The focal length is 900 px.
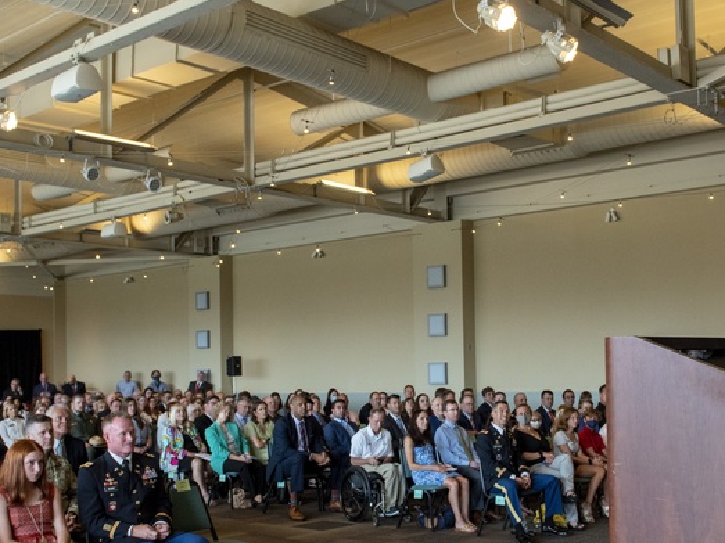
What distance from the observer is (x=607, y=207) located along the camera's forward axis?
37.5 feet

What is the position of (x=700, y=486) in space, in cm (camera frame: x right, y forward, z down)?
(71, 181, 45)

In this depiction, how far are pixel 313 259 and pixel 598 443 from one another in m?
7.92

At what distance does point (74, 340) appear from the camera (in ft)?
69.4

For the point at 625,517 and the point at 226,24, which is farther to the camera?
the point at 226,24

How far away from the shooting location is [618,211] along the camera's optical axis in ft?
37.0

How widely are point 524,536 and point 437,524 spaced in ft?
3.61

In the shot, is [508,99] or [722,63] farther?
[508,99]

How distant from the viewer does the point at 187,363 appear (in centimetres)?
1757

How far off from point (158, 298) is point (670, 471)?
57.0ft

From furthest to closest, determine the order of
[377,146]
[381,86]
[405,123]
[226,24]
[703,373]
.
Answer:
[405,123] > [377,146] > [381,86] > [226,24] > [703,373]

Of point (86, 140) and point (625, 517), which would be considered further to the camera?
point (86, 140)

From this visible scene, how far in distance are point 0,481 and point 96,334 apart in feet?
54.2

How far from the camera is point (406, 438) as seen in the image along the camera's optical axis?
761cm

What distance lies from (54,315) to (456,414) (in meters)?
15.4

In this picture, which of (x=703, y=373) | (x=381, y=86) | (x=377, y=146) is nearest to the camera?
(x=703, y=373)

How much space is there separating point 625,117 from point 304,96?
3431mm

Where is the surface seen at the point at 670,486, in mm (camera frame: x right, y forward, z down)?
(663, 1863, 464)

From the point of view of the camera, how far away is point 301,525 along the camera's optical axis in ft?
25.8

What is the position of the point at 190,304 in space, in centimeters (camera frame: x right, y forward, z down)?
(-316, 1742, 64)

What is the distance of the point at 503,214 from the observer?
12426 mm

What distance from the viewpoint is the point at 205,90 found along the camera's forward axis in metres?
9.51

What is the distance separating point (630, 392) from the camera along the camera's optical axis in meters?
1.96
